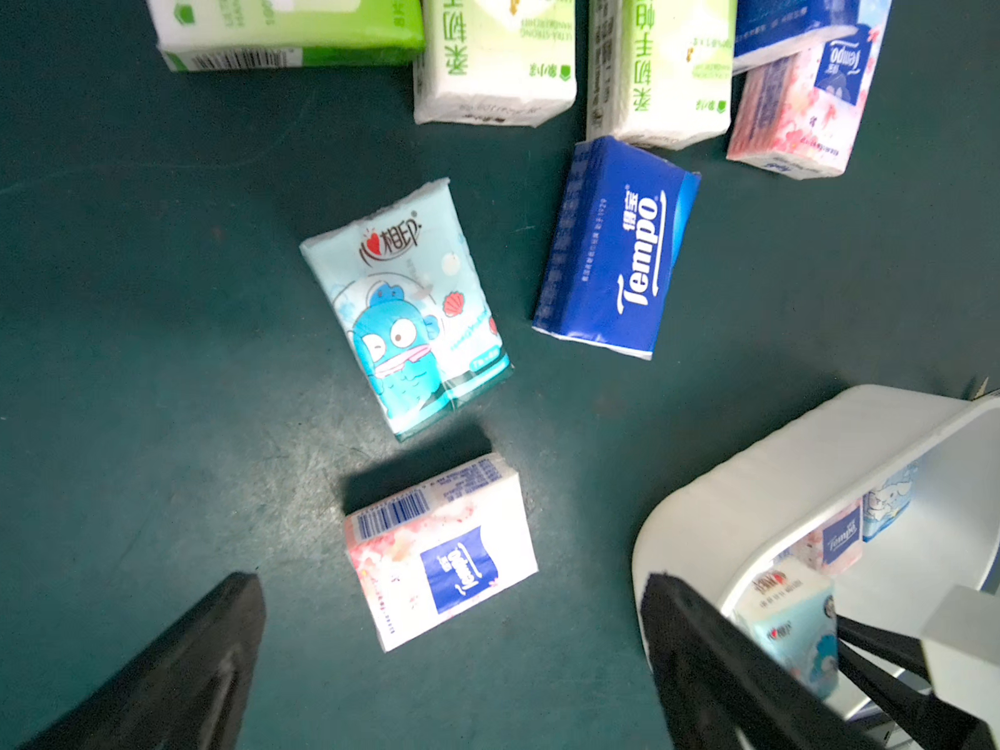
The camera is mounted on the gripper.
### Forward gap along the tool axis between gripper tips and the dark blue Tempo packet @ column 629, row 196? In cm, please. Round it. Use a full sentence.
Measured along the approach axis, the fingertips are short of the dark blue Tempo packet @ column 629, row 196 by 11 centimetres.

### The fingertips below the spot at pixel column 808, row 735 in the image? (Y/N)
N.

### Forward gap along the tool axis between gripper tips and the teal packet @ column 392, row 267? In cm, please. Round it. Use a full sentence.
Measured along the approach axis, the fingertips are short of the teal packet @ column 392, row 267 by 7 centimetres.

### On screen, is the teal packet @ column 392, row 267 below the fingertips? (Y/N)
N.

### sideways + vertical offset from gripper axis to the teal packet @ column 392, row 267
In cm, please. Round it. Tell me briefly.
Go 2 centimetres to the left and 5 centimetres up.

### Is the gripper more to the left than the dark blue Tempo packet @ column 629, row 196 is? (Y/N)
Y

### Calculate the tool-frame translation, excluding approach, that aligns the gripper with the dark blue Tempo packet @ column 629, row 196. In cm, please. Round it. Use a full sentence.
The gripper should go 7 centimetres to the right and 7 centimetres up.

